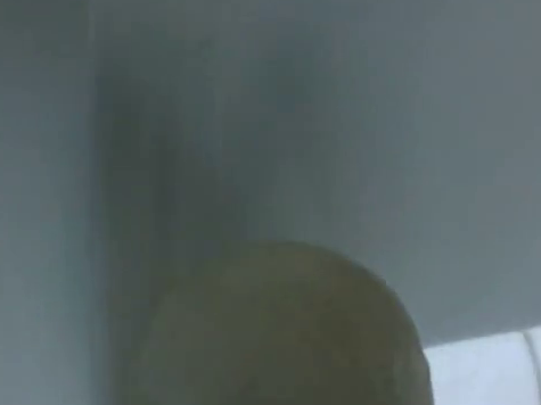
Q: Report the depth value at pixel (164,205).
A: about 5.9in
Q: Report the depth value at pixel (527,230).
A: about 6.5in
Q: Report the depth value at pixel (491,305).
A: about 6.6in
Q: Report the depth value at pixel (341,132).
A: about 6.0in
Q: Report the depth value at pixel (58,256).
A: about 5.9in
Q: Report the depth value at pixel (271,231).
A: about 6.1in
